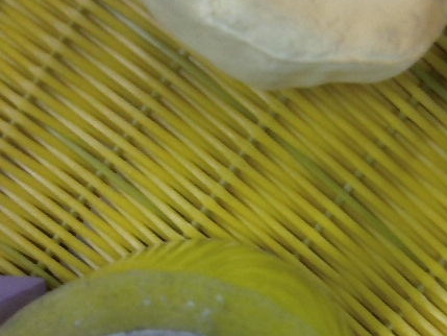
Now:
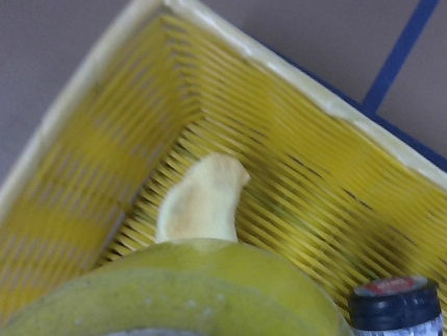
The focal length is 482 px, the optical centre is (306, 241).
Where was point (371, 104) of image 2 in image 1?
out of view
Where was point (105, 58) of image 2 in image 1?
out of view
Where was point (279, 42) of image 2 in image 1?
out of view
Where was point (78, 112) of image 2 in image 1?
out of view
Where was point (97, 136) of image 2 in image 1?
out of view
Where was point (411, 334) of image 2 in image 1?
out of view
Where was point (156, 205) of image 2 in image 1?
out of view
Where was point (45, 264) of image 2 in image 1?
out of view
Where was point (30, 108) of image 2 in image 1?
out of view
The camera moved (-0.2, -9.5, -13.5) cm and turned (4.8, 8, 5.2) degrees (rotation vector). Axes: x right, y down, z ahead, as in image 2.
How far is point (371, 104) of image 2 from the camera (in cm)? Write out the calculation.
Match in image 1: out of view, so can't triangulate
Depth ≈ 28.1 cm
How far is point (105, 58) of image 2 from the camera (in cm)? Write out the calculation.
Match in image 1: out of view, so can't triangulate
Depth ≈ 21.7 cm
